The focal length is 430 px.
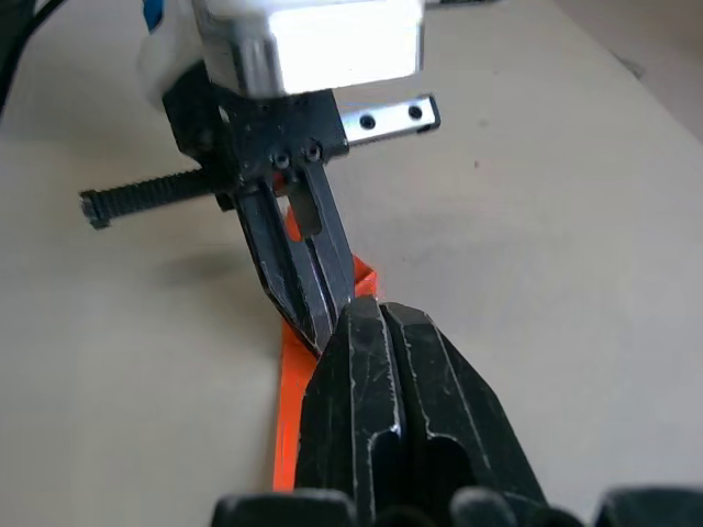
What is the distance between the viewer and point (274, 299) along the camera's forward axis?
0.507 feet

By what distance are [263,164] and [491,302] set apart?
11.9 centimetres

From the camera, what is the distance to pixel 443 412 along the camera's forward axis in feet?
0.202

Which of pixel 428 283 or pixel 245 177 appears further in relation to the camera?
pixel 428 283

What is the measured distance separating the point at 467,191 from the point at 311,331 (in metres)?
0.133

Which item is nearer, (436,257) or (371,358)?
(371,358)

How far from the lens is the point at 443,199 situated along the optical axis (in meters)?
0.234

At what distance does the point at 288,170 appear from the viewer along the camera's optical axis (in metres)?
0.151

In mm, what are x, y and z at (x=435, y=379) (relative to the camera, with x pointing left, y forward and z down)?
(-13, 66, 18)

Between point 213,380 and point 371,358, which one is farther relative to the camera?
point 213,380

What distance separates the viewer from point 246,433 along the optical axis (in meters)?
0.155

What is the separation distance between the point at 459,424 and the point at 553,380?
13.7cm

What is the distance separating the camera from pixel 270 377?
0.169 metres

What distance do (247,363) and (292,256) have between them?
0.166 ft

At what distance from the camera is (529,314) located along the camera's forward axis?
0.195 m

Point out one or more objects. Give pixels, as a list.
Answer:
- paper [288, 407]

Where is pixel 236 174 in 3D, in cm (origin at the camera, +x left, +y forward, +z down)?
(3.9, 14.7, -2.9)

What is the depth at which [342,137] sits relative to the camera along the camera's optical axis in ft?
0.506
